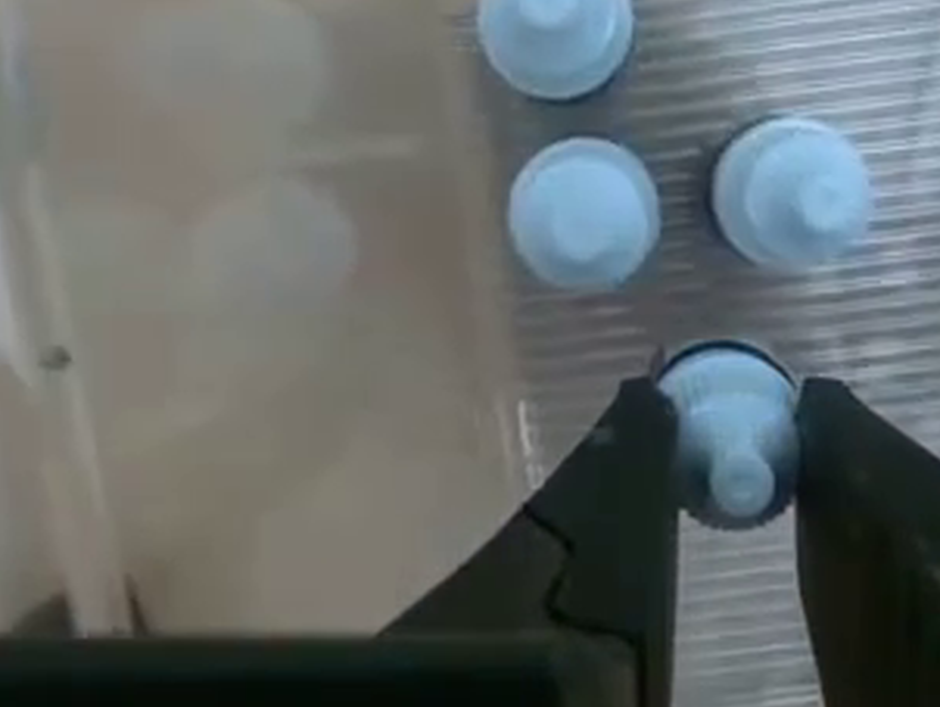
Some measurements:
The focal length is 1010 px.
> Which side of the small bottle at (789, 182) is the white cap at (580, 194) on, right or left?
Left
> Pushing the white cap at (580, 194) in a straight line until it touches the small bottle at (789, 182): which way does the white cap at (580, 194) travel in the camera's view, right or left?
Right
